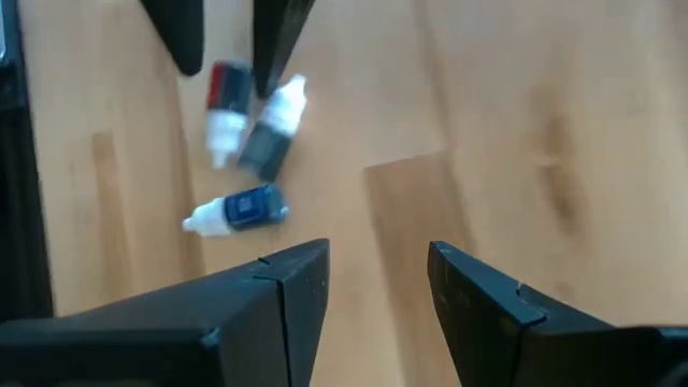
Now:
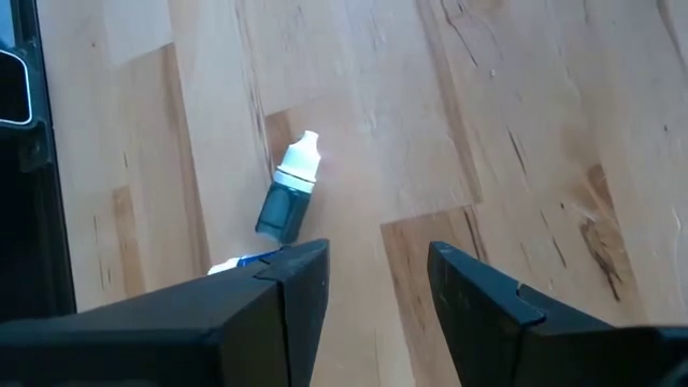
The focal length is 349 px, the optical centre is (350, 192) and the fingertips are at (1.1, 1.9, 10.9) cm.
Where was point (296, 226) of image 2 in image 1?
[276, 162]
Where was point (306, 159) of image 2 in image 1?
[293, 102]
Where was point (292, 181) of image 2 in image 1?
[277, 123]
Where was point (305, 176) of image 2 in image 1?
[290, 119]
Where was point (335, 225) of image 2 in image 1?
[317, 169]
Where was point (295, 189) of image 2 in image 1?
[278, 131]
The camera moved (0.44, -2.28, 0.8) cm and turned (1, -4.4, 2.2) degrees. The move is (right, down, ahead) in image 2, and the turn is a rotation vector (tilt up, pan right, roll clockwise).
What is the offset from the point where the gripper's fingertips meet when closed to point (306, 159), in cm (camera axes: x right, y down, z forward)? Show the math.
Same point in image 1: (293, 102)
Lens distortion: small
With the camera's turn undone = (293, 102) rotated by (-1, 4.4, -2.2) degrees = (317, 111)
Parallax in y = 111 − 159 = -48 px
Pixels from centre = 111 − 192 = -81 px
Depth = (focal length × move down − pixels from centre × move ahead) ÷ parallax = (349 × (-2.28) − (-81) × 0.8) ÷ (-48) = (-795.72 − (-64.8)) ÷ (-48) = -730.92 ÷ (-48) = 15.2 cm
Right of the camera = (x − centre x) × depth ÷ focal length = (306 − 350) × 15.2 ÷ 349 = -1.9 cm
Down from the camera = (y − centre y) × depth ÷ focal length = (159 − 192) × 15.2 ÷ 349 = -1.4 cm
Offset = (right, down, depth) − fingertips = (-1.9, -1.4, 15.2) − (1.1, 1.9, 10.9) = (-3.0, -3.3, 4.3) cm
If I closed now, would that point be between the fingertips? no
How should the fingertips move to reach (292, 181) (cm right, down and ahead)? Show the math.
Same point in image 1: (277, 123)
Lens distortion: small
With the camera's turn undone = (277, 123) rotated by (-1, 4.4, -2.2) degrees = (302, 132)
Parallax in y = 132 − 181 = -49 px
Pixels from centre = 132 − 192 = -60 px
Depth = (focal length × move down − pixels from centre × move ahead) ÷ parallax = (349 × (-2.28) − (-60) × 0.8) ÷ (-49) = (-795.72 − (-48)) ÷ (-49) = -747.72 ÷ (-49) = 15.3 cm
Right of the camera = (x − centre x) × depth ÷ focal length = (292 − 350) × 15.3 ÷ 349 = -2.5 cm
Down from the camera = (y − centre y) × depth ÷ focal length = (181 − 192) × 15.3 ÷ 349 = -0.5 cm
Offset = (right, down, depth) − fingertips = (-2.5, -0.5, 15.3) − (1.1, 1.9, 10.9) = (-3.6, -2.4, 4.4) cm
If I closed now, would that point be between the fingertips? no
